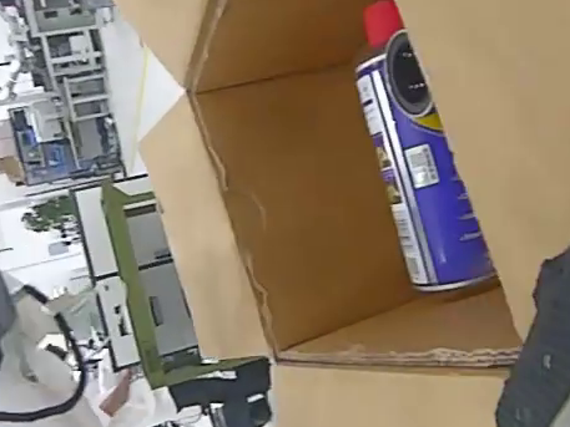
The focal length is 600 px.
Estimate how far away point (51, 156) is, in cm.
631.2
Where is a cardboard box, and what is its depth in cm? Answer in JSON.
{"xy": [273, 143], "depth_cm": 49.4}
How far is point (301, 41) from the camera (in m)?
0.449
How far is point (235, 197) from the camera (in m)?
0.481
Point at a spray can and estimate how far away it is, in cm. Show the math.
Pixel: (439, 234)
Edges: (365, 14), (457, 289)
Size in pixels = sqrt((457 - 365)^2 + (289 - 14)^2) = 290 px
Actual size: about 19.4 cm
Depth = focal length * actual size / size in pixels = 600 * 19.4 / 290 = 40.1 cm
